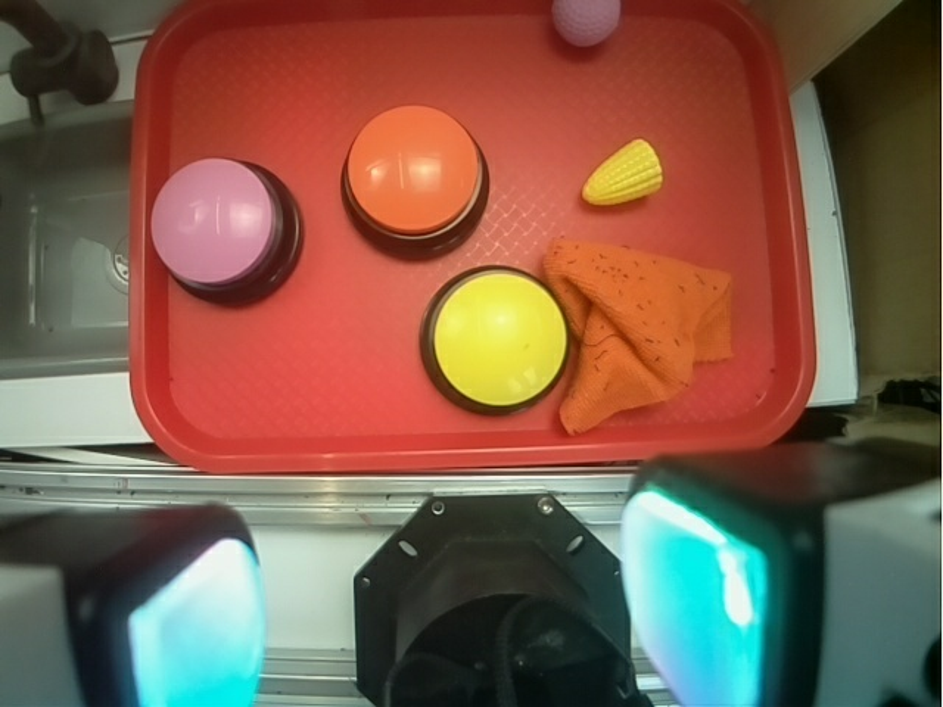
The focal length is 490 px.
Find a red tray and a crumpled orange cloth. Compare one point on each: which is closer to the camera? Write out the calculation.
Red tray: pixel (341, 414), depth ≈ 28.8 cm
Crumpled orange cloth: pixel (641, 329), depth ≈ 25.4 cm
Comparison: 25.4 < 28.8
Closer to the camera: crumpled orange cloth
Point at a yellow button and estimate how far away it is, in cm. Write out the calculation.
Location: (500, 339)
Edges: (420, 340), (568, 340)
Size in the image = 568 − 420 = 148 px
Physical size ≈ 8.1 cm
Depth = focal length × physical size / size in the image = 490 × 8.1 / 148 = 26.8 cm
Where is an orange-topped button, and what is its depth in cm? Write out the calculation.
Location: (416, 168)
Edges: (347, 156), (481, 189)
Size in the image = √((481 − 347)² + (189 − 156)²) = 138 px
Physical size ≈ 7.6 cm
Depth = focal length × physical size / size in the image = 490 × 7.6 / 138 = 27.0 cm
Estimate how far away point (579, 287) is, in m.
0.263
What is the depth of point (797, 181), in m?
0.284
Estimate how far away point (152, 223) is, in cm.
26.4
